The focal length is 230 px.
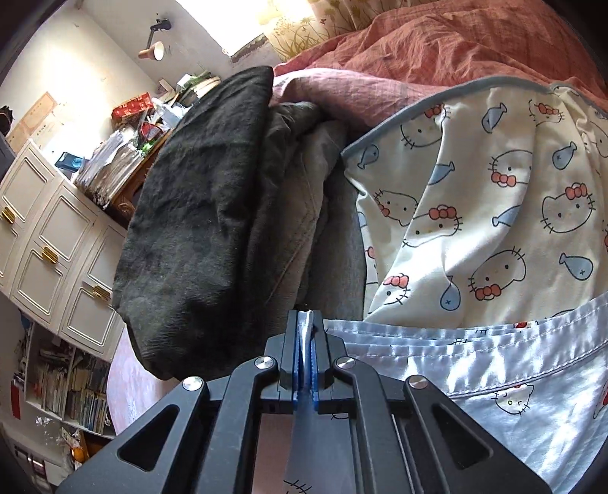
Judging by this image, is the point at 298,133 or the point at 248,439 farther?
the point at 298,133

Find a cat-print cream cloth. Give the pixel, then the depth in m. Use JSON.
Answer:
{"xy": [494, 198], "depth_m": 0.118}

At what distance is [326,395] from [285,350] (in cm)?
2.7

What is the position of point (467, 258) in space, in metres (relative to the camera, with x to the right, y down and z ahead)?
(0.109, 0.002, 0.128)

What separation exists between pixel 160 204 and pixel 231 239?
130mm

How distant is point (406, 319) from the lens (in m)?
0.140

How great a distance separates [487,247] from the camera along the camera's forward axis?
4.72 inches

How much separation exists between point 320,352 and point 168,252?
14.3 centimetres

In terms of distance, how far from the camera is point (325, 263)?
17.4 centimetres

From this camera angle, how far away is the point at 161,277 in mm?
144

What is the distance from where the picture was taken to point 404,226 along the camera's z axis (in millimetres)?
171

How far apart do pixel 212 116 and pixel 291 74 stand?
0.430 ft

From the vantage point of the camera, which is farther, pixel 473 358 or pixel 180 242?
pixel 180 242

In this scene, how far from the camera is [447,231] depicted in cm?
14.5

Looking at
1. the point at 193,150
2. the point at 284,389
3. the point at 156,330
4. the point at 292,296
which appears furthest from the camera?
the point at 193,150

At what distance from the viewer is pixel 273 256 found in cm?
14.8

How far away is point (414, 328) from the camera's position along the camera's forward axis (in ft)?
0.447

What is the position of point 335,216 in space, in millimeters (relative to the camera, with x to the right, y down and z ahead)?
(26, -32, 191)
